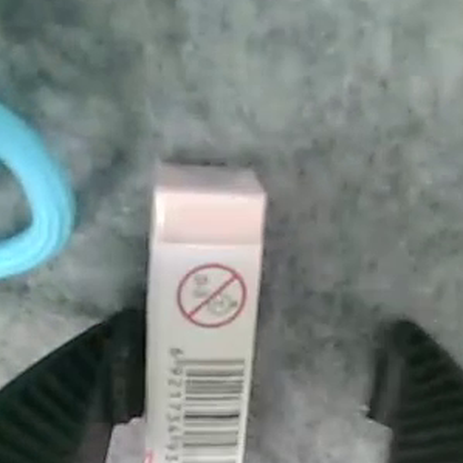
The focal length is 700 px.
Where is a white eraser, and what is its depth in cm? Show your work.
Position in the image: (208, 209)
Opposite edges: (148, 350), (253, 356)
Span in pixels = sqrt((253 - 148)**2 + (356 - 350)**2) = 105 px
Real span ~ 1.6 cm
Depth = focal length * real span / span in pixels = 700 * 1.6 / 105 = 10.7 cm
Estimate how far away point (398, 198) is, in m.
0.110
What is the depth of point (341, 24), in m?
0.101
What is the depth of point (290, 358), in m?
0.119
